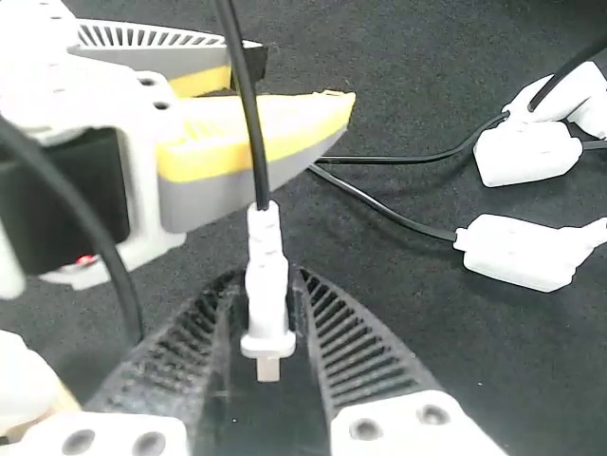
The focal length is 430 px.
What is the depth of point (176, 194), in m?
0.098
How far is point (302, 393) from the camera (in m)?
0.210
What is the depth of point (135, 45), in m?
0.135
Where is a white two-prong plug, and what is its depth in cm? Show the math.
Pixel: (266, 314)
Edges: (268, 209), (268, 381)
Apparent size = 381 - 209 = 172 px
Physical size ≈ 4.9 cm
Distance = focal length × physical size / apparent size = 430 × 4.9 / 172 = 12.2 cm
